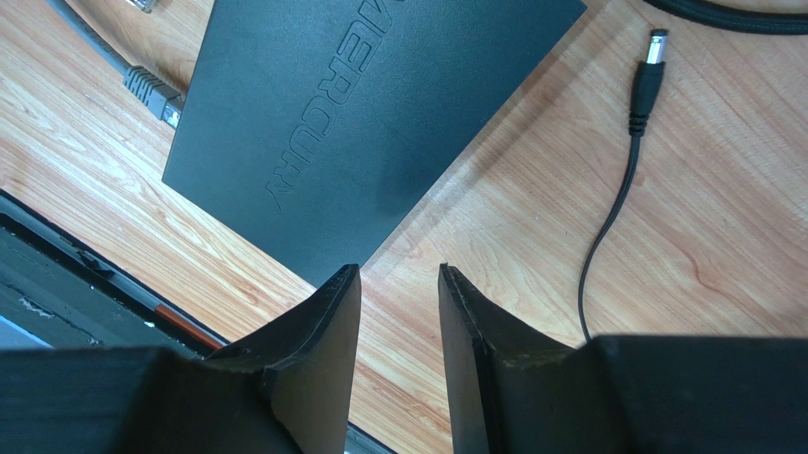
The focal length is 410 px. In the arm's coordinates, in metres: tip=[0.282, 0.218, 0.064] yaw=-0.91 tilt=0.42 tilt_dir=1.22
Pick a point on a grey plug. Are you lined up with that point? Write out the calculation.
Grey plug: at (154, 88)
Where the gripper would land: (422, 209)
Error right in the picture ≈ -0.117 m
Error up in the picture ≈ 0.054 m
Picture right, in the arm's axes = (cos(yaw), sin(yaw)) = (cos(-0.91), sin(-0.91)) = (0.614, -0.790)
Picture up, in the arm's axes = (-sin(yaw), cos(yaw)) = (0.790, 0.614)
Move = error right · picture right + error up · picture up = -0.117 · (0.614, -0.790) + 0.054 · (0.790, 0.614) = (-0.029, 0.126) m
Target = tip + move = (0.282, 0.218) + (-0.029, 0.126) = (0.253, 0.344) m
Length of the move = √((-0.029)² + 0.126²) = 0.129 m
Lined up (within 0.02 m)? 0.129 ≥ 0.02, so no
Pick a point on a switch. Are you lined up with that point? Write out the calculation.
Switch: at (360, 113)
Where the gripper would land: (422, 209)
Error right in the picture ≈ -0.019 m
Error up in the picture ≈ 0.051 m
Picture right, in the arm's axes = (cos(yaw), sin(yaw)) = (cos(-0.91), sin(-0.91)) = (0.614, -0.790)
Picture up, in the arm's axes = (-sin(yaw), cos(yaw)) = (0.790, 0.614)
Move = error right · picture right + error up · picture up = -0.019 · (0.614, -0.790) + 0.051 · (0.790, 0.614) = (0.029, 0.046) m
Target = tip + move = (0.282, 0.218) + (0.029, 0.046) = (0.311, 0.264) m
Length of the move = √(0.029² + 0.046²) = 0.054 m
Lined up (within 0.02 m)? 0.054 ≥ 0.02, so no
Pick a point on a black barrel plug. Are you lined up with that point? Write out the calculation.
Black barrel plug: at (649, 57)
Where the gripper would land: (422, 209)
Error right in the picture ≈ 0.077 m
Error up in the picture ≈ 0.069 m
Picture right, in the arm's axes = (cos(yaw), sin(yaw)) = (cos(-0.91), sin(-0.91)) = (0.614, -0.790)
Picture up, in the arm's axes = (-sin(yaw), cos(yaw)) = (0.790, 0.614)
Move = error right · picture right + error up · picture up = 0.077 · (0.614, -0.790) + 0.069 · (0.790, 0.614) = (0.102, -0.018) m
Target = tip + move = (0.282, 0.218) + (0.102, -0.018) = (0.384, 0.200) m
Length of the move = √(0.102² + (-0.018)²) = 0.104 m
Lined up (within 0.02 m)? 0.104 ≥ 0.02, so no
